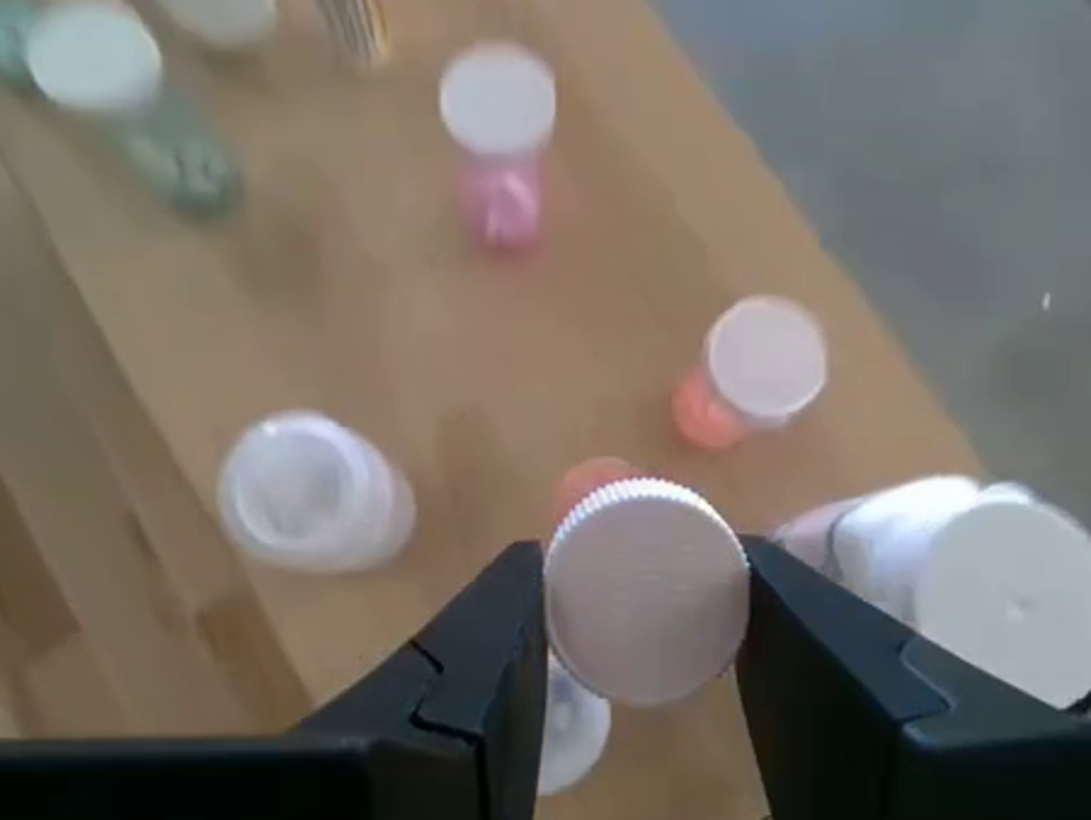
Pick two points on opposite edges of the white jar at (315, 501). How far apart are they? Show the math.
Physical size ≈ 3.0 cm
Edges: (281, 565), (353, 433)
Size in the image = √((353 − 281)² + (565 − 433)²) = 150 px
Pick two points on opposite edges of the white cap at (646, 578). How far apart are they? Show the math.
Physical size ≈ 2.8 cm
Edges: (646, 479), (646, 704)
Size in the image = 704 − 479 = 225 px
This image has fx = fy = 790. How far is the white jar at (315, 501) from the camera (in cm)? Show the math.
Depth = focal length × physical size / size in the image = 790 × 3.0 / 150 = 15.8 cm
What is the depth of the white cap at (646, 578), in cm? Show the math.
Depth = focal length × physical size / size in the image = 790 × 2.8 / 225 = 9.8 cm
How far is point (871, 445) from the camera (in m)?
0.232
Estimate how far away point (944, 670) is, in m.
0.069
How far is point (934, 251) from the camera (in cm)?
130.6
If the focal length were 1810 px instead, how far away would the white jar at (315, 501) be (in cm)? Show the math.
Depth = focal length × physical size / size in the image = 1810 × 3.0 / 150 = 36.2 cm
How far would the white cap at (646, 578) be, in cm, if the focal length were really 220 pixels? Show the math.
Depth = focal length × physical size / size in the image = 220 × 2.8 / 225 = 2.7 cm
